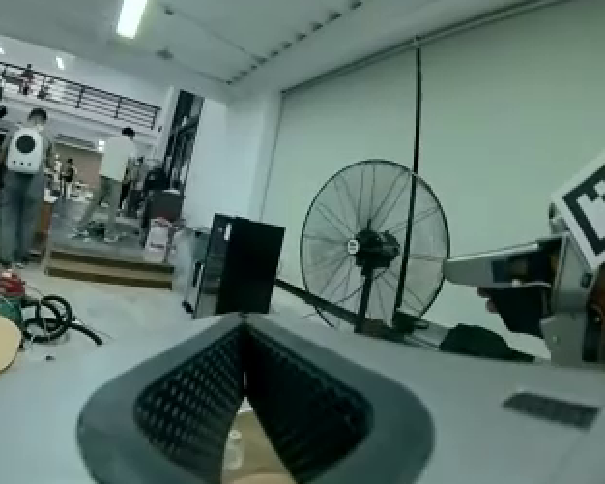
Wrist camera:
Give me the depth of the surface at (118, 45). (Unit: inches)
104.7 inches
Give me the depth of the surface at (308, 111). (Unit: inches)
113.4 inches
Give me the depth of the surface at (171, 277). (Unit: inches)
134.7 inches
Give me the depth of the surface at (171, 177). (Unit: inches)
215.3 inches
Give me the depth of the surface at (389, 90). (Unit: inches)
84.2 inches
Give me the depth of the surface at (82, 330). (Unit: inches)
69.5 inches
